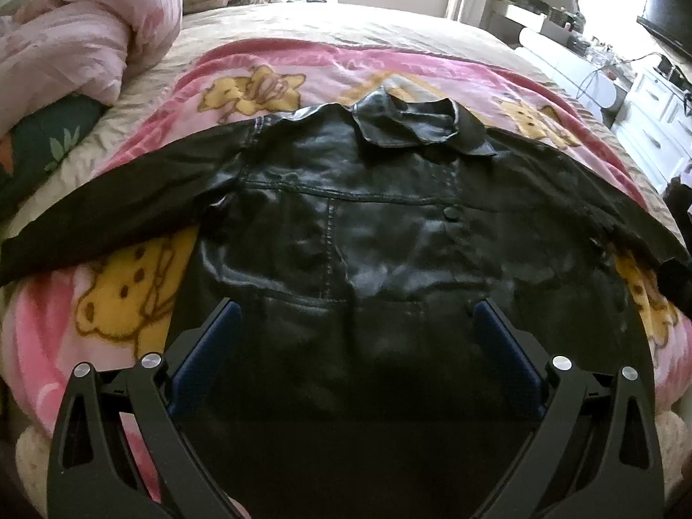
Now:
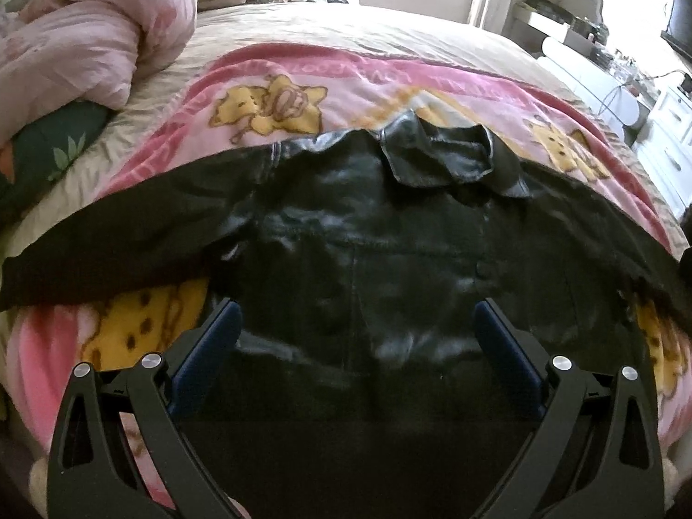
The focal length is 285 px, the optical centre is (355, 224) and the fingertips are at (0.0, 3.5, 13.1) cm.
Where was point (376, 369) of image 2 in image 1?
[351, 295]
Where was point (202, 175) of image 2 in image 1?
[192, 146]
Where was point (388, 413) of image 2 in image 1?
[364, 336]
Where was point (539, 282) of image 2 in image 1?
[508, 227]
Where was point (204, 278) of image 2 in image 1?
[194, 226]
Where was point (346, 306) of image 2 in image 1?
[323, 244]
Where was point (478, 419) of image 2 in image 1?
[458, 362]
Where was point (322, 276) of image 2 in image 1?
[301, 220]
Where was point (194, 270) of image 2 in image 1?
[186, 219]
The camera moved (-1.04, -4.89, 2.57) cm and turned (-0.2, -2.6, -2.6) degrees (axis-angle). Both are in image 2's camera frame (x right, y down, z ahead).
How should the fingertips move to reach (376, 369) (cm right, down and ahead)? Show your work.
Same point in image 1: (351, 295)
Lens distortion: too large to triangulate
Depth by eye ≈ 18.1 cm
Right of the camera ≈ 1.5 cm
Down from the camera ≈ 10.1 cm
From the fingertips = (right, down, depth) - fingertips = (1.5, 10.1, 18.1) - (0.0, 3.5, 13.1) = (1.5, 6.6, 5.0) cm
Would closing now pinch that exact spot? no
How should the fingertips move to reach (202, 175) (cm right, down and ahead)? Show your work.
Same point in image 1: (192, 146)
Lens distortion: too large to triangulate
Depth by eye ≈ 27.5 cm
Right of the camera ≈ -16.5 cm
Down from the camera ≈ -5.3 cm
From the fingertips = (right, down, depth) - fingertips = (-16.5, -5.3, 27.5) - (0.0, 3.5, 13.1) = (-16.5, -8.8, 14.4) cm
Would closing now pinch that exact spot? no
